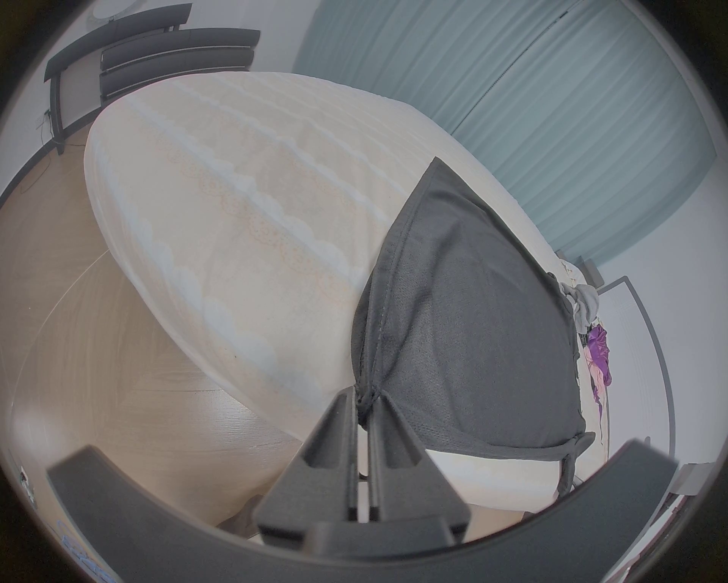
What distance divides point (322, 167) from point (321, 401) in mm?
195

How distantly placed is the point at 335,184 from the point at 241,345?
0.153 m

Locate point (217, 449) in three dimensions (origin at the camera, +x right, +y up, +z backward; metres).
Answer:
(-0.329, -0.356, -0.302)

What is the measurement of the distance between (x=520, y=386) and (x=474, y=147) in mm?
1622

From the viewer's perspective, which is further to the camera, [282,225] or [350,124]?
[350,124]

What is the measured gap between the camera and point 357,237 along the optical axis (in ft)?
0.492

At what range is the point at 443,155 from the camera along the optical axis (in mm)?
453

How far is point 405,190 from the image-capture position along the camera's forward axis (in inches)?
8.91

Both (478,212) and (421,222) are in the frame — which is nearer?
(421,222)

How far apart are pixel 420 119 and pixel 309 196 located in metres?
0.940

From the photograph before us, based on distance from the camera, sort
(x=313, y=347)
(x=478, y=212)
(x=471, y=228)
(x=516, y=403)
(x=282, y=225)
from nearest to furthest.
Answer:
(x=313, y=347), (x=282, y=225), (x=516, y=403), (x=471, y=228), (x=478, y=212)

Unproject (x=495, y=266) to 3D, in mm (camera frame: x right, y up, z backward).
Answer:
(186, 36, -245)

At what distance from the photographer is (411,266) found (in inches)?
6.14

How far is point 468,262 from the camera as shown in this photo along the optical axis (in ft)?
0.695

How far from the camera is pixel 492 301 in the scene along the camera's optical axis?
0.671ft

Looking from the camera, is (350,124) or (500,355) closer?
(500,355)

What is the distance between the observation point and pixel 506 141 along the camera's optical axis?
0.977 metres

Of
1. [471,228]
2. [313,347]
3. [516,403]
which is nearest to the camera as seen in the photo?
[313,347]

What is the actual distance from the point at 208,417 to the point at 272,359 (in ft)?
1.508

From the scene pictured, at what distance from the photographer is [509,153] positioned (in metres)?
1.019

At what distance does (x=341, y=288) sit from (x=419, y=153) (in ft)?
1.245

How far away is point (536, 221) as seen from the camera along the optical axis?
121.9 centimetres

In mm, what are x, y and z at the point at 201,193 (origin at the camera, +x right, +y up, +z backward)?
(-110, 68, -102)
